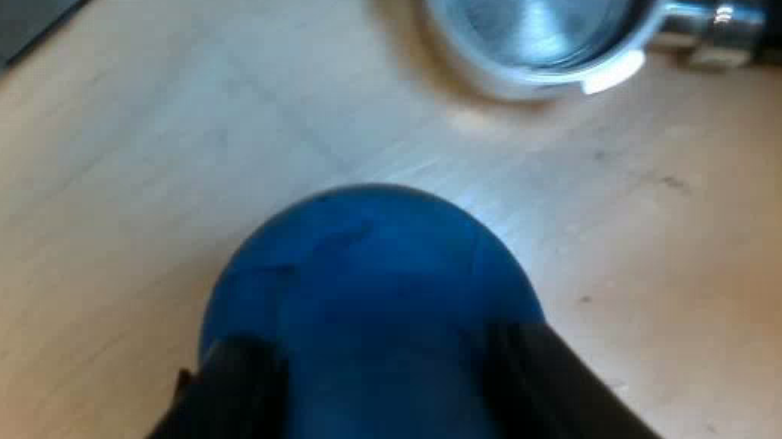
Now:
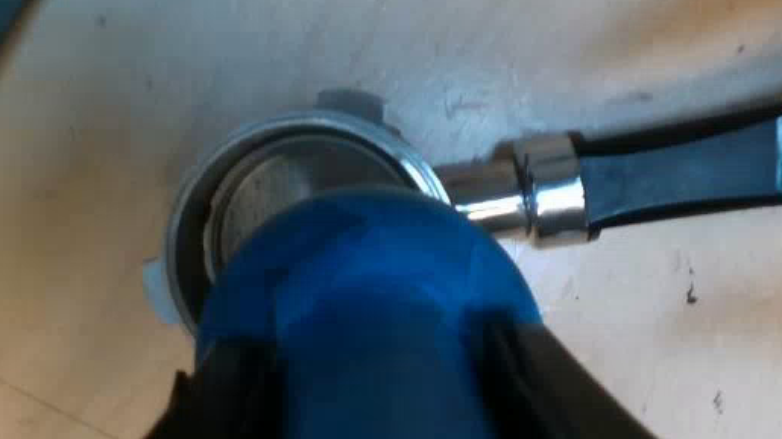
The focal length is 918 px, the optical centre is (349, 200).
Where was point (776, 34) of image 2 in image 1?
out of view
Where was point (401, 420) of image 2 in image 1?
on the gripper
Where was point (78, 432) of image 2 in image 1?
[278, 112]
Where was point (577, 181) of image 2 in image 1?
[760, 13]
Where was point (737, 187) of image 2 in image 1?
out of view
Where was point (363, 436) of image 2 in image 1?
on the gripper
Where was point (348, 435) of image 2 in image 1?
on the gripper
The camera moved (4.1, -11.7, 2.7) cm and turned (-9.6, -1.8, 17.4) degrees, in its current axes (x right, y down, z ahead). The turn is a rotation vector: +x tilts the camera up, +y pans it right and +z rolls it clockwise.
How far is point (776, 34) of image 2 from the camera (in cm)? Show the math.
Same point in image 1: out of view, so can't triangulate
Estimated depth ≈ 22.7 cm
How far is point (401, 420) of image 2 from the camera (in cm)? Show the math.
Same point in image 1: it moves with the camera, so can't triangulate
Estimated depth ≈ 8.3 cm
